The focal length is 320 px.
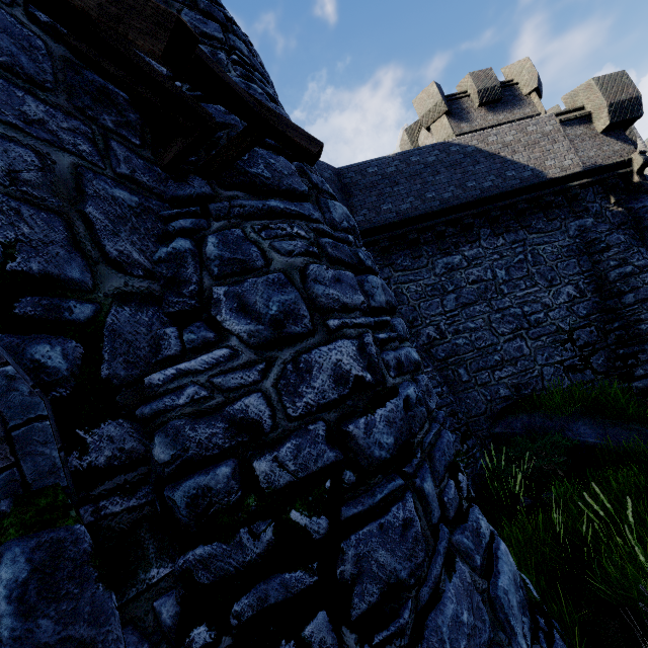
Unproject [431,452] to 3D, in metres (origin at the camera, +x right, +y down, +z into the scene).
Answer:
(1.03, 1.23, 3.11)

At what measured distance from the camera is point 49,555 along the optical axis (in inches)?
51.2

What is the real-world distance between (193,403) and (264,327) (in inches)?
26.0

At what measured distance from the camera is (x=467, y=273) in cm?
1089

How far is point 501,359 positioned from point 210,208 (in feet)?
33.2

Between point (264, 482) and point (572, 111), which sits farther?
point (572, 111)

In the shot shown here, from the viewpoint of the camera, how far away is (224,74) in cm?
221

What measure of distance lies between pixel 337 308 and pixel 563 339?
1087cm

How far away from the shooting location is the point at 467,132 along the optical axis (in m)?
16.6

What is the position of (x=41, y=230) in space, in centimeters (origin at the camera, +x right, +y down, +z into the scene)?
(-162, -53, 185)

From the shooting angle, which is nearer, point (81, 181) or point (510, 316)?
point (81, 181)

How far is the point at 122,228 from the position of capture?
231 cm

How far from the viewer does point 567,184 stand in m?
11.2

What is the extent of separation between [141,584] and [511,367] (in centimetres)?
1091

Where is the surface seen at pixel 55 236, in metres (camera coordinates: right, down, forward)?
(-1.58, -0.51, 1.90)

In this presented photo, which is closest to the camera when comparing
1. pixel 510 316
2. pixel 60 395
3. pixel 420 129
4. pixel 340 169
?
pixel 60 395

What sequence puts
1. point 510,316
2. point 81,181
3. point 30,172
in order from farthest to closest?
1. point 510,316
2. point 81,181
3. point 30,172

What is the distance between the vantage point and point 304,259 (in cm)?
266

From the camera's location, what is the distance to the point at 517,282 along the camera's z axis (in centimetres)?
1082

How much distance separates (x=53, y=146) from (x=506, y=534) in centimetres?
693

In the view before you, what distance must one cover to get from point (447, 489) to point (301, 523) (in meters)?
1.73

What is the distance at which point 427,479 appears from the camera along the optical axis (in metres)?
2.68

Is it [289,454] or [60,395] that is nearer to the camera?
[60,395]
